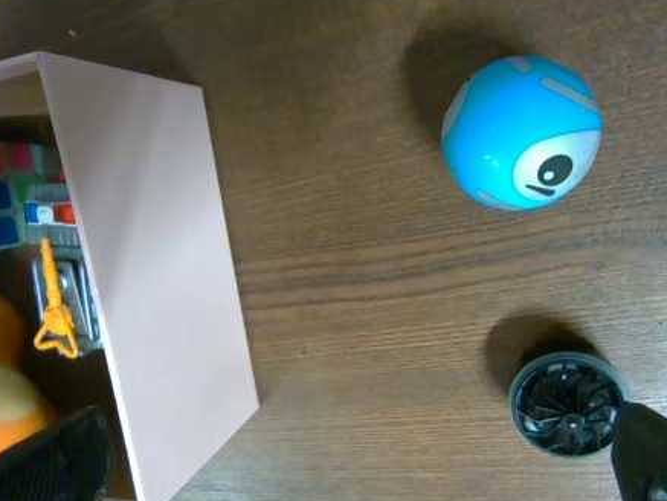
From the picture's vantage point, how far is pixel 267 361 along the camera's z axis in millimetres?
290

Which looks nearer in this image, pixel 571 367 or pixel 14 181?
pixel 571 367

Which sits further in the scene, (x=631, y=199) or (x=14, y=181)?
(x=14, y=181)

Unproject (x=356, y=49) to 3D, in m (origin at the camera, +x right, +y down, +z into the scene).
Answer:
(0.011, -0.098, 0.243)

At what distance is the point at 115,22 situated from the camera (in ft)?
0.925

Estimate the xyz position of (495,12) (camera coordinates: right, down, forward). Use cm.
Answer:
(7.3, -10.7, 22.1)

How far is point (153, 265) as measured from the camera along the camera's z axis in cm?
22.3

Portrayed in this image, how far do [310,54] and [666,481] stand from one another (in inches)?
9.06

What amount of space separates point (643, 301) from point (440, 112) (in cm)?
12.9

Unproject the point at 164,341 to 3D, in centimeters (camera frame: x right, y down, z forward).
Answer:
(-7.6, 4.1, 22.4)

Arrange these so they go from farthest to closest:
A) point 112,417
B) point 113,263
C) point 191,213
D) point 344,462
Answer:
point 112,417 → point 344,462 → point 191,213 → point 113,263

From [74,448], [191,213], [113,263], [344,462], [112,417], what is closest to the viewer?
[74,448]

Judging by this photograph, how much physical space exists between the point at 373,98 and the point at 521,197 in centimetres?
9.6

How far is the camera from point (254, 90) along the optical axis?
263 millimetres

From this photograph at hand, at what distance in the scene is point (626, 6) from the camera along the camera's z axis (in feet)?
0.671

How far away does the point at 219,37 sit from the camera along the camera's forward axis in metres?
0.264

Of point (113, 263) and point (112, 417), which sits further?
point (112, 417)

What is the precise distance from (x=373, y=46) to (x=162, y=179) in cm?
12.0

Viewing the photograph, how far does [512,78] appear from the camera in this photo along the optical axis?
0.176 m

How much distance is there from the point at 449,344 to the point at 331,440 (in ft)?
0.304

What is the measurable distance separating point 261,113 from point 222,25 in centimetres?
5.1

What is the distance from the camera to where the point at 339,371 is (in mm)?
277

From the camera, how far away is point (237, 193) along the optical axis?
278mm
